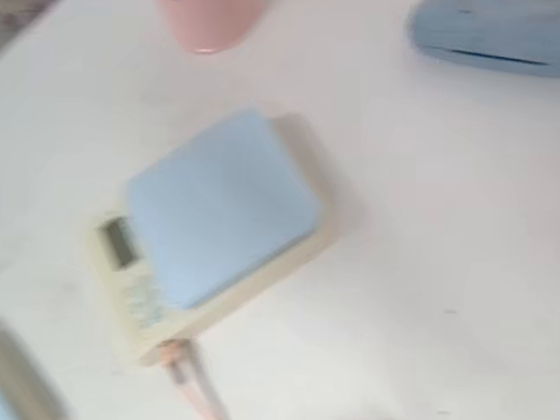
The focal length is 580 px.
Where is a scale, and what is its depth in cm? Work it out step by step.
Location: (221, 222)
Opposite edges: (105, 296), (300, 166)
Size in the image = sqrt((300 - 105)^2 + (296 - 166)^2) = 234 px
Real size: about 17.3 cm
Depth = focal length * real size / size in the image = 580 * 17.3 / 234 = 42.9 cm
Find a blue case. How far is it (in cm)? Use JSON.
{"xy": [509, 30], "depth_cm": 44.6}
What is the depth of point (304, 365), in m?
0.402
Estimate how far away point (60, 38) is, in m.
0.614
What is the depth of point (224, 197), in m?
0.435
